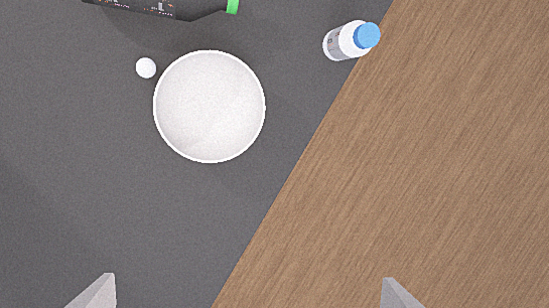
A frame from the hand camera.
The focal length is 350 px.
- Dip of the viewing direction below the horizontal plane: 73°
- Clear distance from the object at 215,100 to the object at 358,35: 117 millimeters
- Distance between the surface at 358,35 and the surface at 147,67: 268 millimeters
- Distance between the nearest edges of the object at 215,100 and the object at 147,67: 21 millimeters
